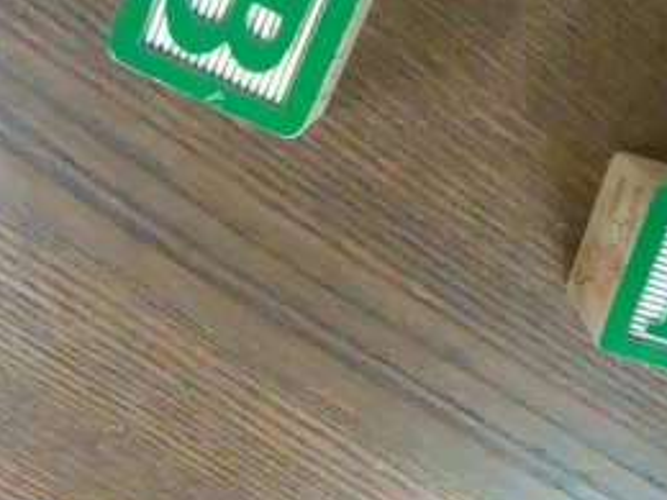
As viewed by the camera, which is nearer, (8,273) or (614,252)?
(614,252)

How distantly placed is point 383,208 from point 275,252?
2.2cm

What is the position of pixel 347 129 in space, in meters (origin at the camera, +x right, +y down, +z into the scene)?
(0.003, -0.022, 0.157)

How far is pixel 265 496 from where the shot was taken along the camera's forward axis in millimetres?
179

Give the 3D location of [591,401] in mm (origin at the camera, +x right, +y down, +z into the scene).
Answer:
(53, 31, 166)

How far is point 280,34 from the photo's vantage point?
126 millimetres

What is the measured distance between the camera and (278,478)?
0.178 metres

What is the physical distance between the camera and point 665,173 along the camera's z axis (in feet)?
0.429

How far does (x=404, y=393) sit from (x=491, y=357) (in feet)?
0.063

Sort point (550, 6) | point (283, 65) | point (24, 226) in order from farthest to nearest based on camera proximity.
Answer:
1. point (24, 226)
2. point (550, 6)
3. point (283, 65)

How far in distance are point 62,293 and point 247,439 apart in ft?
0.150

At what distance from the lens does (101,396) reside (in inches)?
6.96

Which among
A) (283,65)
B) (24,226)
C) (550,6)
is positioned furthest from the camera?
(24,226)

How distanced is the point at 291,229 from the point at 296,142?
0.055ft

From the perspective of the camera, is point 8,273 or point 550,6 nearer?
point 550,6

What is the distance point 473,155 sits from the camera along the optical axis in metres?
0.156

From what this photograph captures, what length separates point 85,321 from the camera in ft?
0.567

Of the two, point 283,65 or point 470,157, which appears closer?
point 283,65

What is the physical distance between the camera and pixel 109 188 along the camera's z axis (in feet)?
0.542

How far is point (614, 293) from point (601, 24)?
5.1cm

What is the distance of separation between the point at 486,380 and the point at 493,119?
0.053 m

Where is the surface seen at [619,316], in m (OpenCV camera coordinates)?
(0.046, 0.011, 0.130)

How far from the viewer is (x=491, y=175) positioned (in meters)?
0.156
